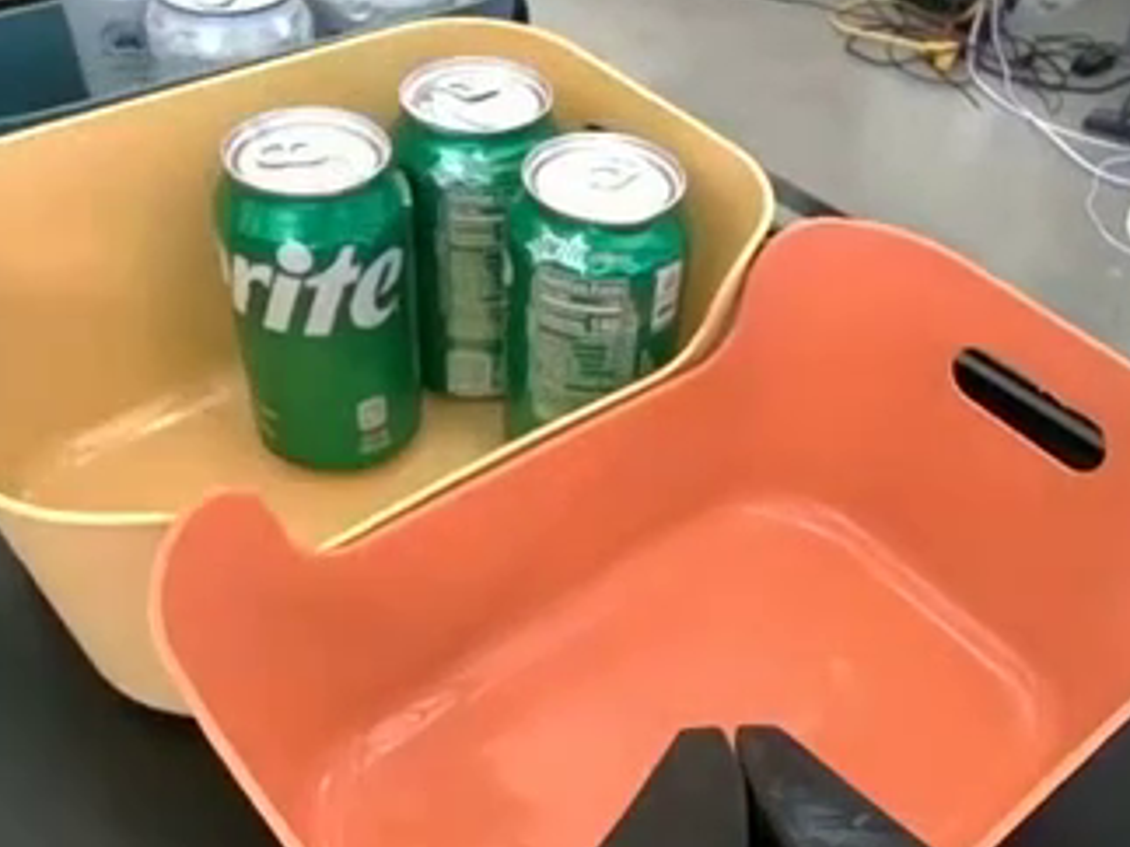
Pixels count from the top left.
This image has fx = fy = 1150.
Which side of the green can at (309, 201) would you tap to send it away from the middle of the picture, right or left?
Right.
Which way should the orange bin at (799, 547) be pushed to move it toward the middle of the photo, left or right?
Left.
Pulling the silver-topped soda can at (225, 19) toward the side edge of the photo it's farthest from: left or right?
Right.
